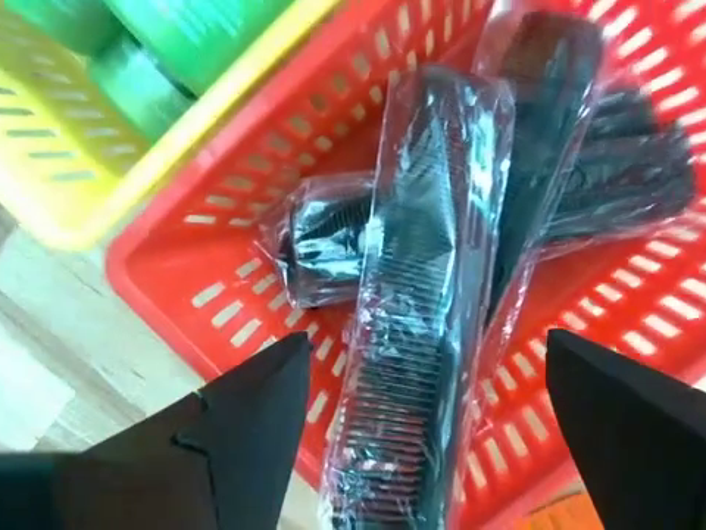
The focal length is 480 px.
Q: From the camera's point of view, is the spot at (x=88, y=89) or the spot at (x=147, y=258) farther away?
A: The spot at (x=88, y=89)
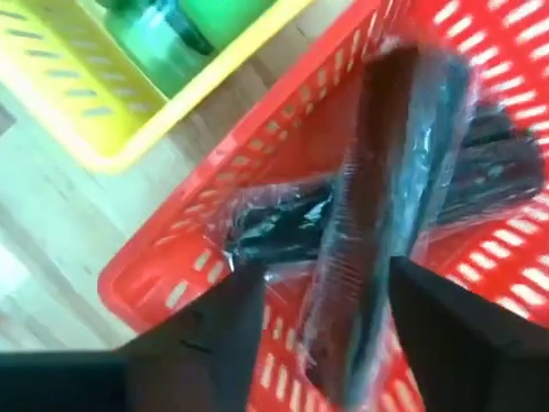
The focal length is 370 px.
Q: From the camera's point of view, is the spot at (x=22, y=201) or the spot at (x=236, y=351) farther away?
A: The spot at (x=22, y=201)
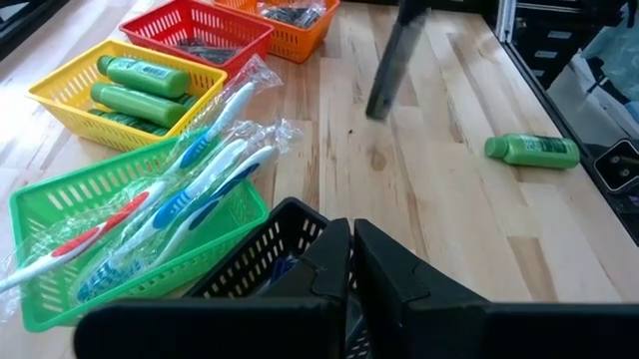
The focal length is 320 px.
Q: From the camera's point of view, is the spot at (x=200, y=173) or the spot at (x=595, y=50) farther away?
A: The spot at (x=595, y=50)
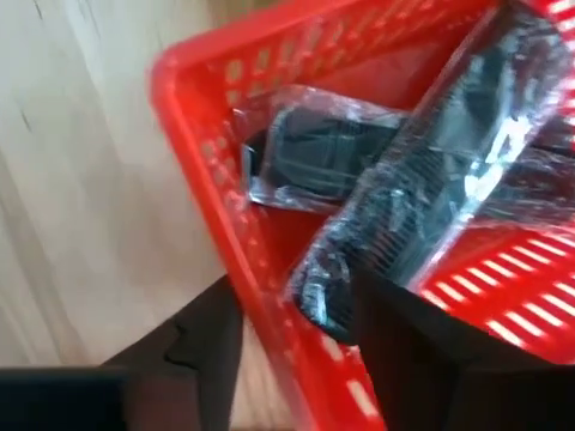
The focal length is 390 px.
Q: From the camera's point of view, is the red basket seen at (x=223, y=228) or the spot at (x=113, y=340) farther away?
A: The spot at (x=113, y=340)
